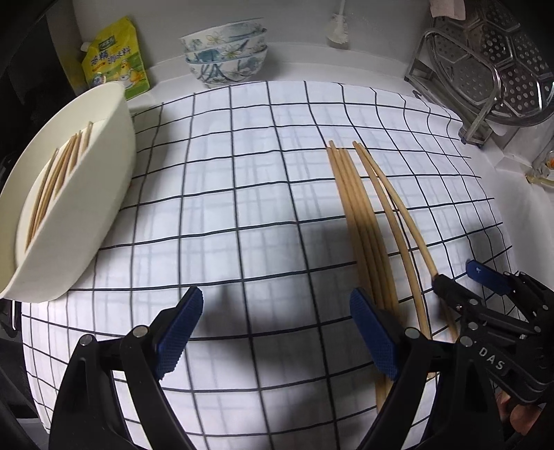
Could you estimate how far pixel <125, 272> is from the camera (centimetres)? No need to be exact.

That's 14 centimeters.

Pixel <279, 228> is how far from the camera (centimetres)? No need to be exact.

Depth: 16 centimeters.

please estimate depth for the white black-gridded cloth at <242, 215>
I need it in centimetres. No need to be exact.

Maybe 17 centimeters.

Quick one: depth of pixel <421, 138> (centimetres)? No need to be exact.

Pixel <421, 138> sits about 22 centimeters away.

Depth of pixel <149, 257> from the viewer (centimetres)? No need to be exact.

That's 15 centimeters.

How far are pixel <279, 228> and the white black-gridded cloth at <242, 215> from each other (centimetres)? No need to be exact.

Close to 3 centimeters.

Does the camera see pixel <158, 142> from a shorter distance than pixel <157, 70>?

yes

